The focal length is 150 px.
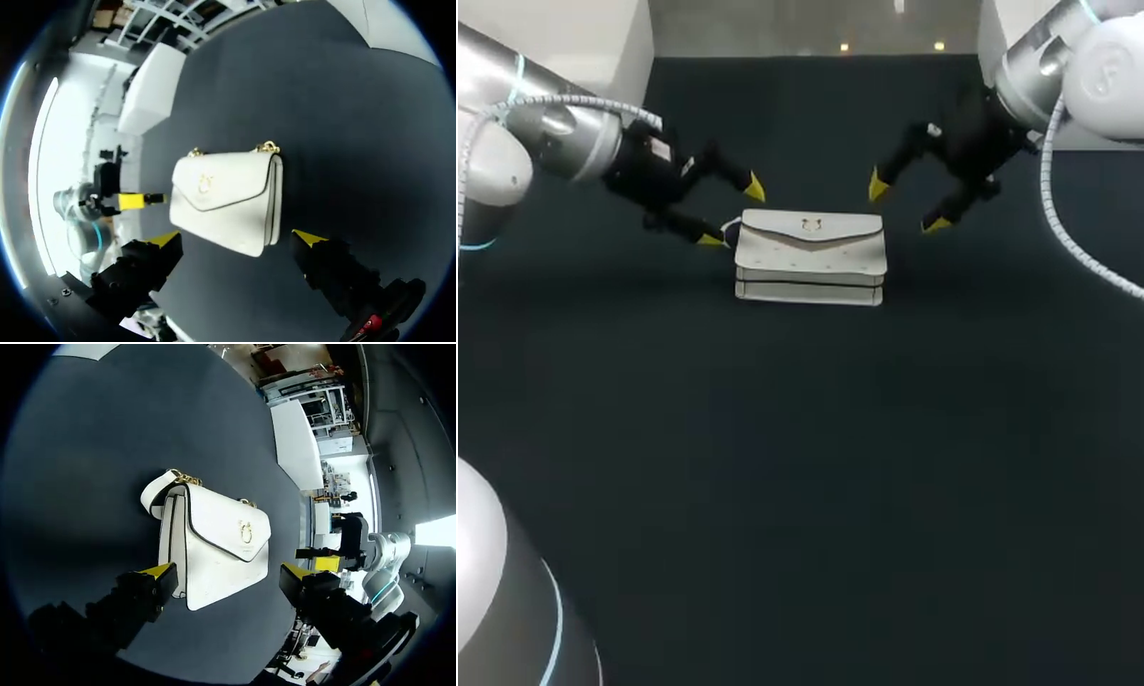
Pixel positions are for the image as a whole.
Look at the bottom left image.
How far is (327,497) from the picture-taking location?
4.299 m

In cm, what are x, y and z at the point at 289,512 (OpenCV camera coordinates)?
(26.1, -0.5, 59.9)

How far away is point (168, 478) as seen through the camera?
0.165 m

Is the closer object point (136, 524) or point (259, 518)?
point (136, 524)

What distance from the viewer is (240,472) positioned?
32.8cm

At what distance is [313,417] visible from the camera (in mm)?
2579

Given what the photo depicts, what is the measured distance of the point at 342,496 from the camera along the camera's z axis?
377.9 centimetres

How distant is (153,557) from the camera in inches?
6.64

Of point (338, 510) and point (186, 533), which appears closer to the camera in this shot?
point (186, 533)

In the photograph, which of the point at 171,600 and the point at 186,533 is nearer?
the point at 186,533

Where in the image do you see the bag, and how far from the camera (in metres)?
(215, 540), 0.168 metres

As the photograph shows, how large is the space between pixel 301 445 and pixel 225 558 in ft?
1.623

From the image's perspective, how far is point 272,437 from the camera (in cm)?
51.6

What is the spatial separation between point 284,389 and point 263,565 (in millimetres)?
3397

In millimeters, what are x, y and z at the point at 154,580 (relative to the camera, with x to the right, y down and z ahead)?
(-45, 40, 77)

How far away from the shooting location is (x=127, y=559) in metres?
0.141

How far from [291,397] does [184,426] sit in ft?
10.346

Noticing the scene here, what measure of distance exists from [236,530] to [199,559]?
7.3 centimetres
